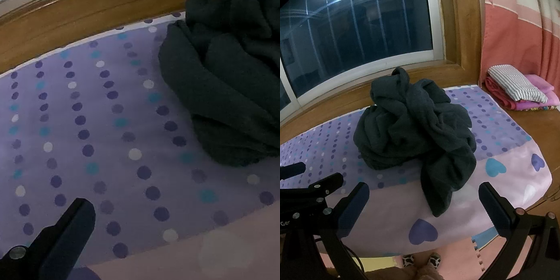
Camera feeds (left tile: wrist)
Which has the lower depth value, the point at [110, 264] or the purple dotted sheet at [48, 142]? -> point at [110, 264]
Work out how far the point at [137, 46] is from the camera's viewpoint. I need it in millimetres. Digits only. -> 314
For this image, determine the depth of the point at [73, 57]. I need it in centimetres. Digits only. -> 32.5
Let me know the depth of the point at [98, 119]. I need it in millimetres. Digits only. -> 262
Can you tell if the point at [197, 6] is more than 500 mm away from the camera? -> nope
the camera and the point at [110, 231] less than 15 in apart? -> yep
